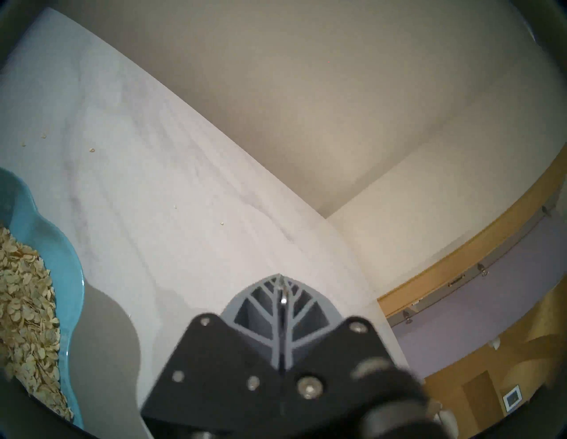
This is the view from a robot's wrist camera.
Which sits in front relative to the camera, the spot at (302, 264) or the spot at (379, 93)? the spot at (302, 264)
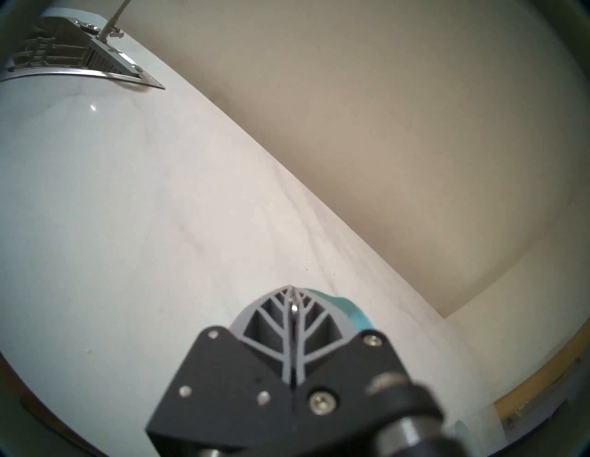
Which sits in front relative to the camera, the spot at (319, 355) or the spot at (170, 135)? the spot at (319, 355)
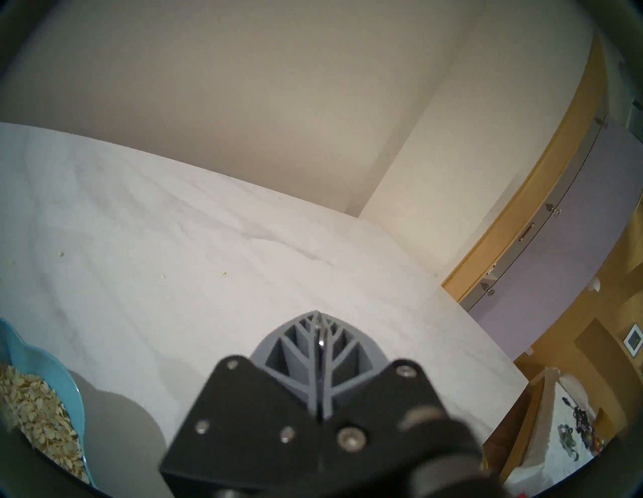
Which sits in front relative to the camera, the spot at (452, 375) or the spot at (402, 234)? the spot at (452, 375)
